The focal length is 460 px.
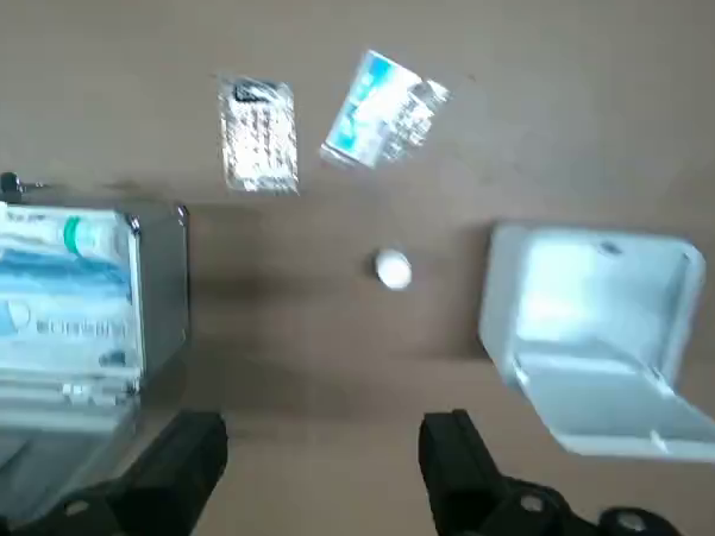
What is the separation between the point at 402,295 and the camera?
52.2 cm

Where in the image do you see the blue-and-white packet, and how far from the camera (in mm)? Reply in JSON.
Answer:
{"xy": [384, 109], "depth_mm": 477}

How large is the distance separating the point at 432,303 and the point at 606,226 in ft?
0.675

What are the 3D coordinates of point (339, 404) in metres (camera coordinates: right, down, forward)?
(-0.022, 0.166, 0.553)

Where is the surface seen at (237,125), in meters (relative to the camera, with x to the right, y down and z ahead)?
(-0.126, -0.149, 0.482)

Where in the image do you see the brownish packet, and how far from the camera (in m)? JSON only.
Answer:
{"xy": [261, 134], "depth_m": 0.484}

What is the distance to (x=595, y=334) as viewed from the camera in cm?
49.5

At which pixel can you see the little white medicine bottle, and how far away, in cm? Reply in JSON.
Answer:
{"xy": [394, 269], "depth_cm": 45.6}

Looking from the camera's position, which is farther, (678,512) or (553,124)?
(678,512)

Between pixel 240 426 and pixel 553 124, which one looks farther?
pixel 240 426

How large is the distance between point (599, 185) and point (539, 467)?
348 millimetres

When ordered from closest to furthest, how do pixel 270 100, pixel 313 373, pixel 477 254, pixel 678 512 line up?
pixel 270 100
pixel 477 254
pixel 313 373
pixel 678 512

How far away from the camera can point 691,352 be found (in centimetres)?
53.3

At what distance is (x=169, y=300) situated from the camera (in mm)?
469

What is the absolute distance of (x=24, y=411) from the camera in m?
0.407

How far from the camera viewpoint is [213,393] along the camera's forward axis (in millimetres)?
552

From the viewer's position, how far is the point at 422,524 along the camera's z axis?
1.937 feet

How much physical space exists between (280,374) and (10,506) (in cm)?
28.5

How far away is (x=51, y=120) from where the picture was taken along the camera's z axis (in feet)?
1.584

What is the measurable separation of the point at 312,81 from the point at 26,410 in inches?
16.27
